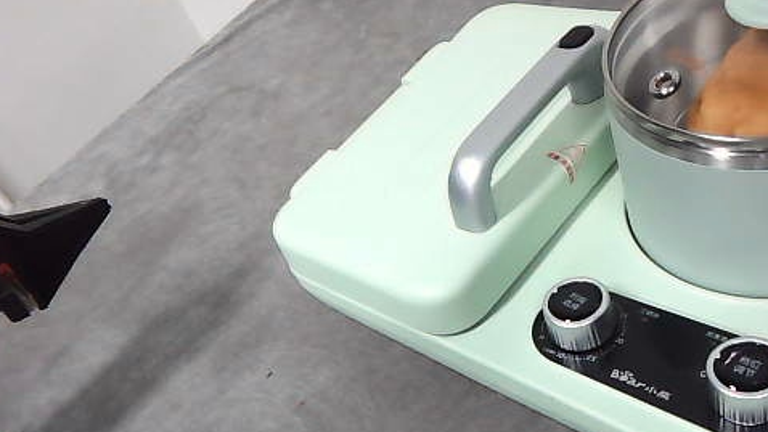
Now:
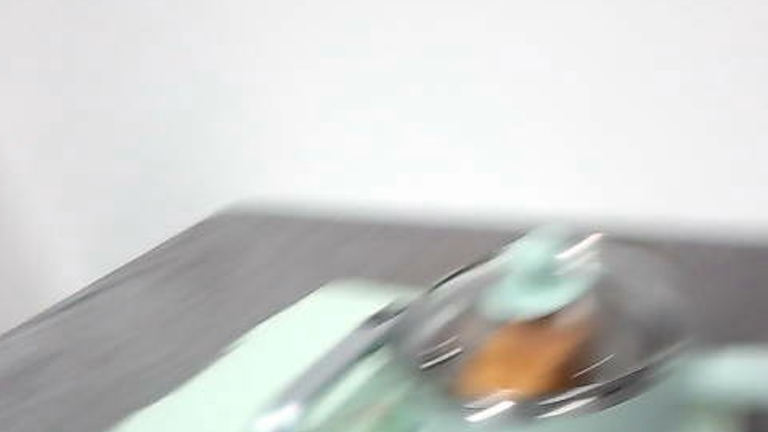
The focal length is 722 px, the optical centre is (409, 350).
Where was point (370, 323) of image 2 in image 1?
[564, 44]
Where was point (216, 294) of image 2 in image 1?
[374, 15]
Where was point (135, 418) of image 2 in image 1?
[323, 167]
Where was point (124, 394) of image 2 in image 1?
[300, 136]
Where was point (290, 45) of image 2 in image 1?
out of view
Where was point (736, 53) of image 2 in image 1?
out of view
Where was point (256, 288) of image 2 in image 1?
[416, 3]
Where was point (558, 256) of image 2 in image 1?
out of view
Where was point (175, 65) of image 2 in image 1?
out of view
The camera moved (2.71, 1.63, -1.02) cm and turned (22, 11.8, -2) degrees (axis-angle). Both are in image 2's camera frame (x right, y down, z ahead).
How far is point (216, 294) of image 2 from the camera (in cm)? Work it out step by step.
Match in image 1: (374, 15)
Lens distortion: small
With the camera's turn undone = (374, 15) rotated by (-22, -11.8, 2) degrees = (237, 306)
Shift in x = 237 - 216 = 21 px
Pixels from centre = 237 - 409 = -172 px
Depth = (focal length · move right - pixels from centre · move ahead) / shift = (722 · 2.71 - (-172) · (-1.02)) / 21 = (1956.62 - 175.44) / 21 = 1781.18 / 21 = 84.8 cm
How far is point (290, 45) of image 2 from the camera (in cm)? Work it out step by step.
Match in image 1: out of view, so can't triangulate
Depth by eye ≈ 90.4 cm
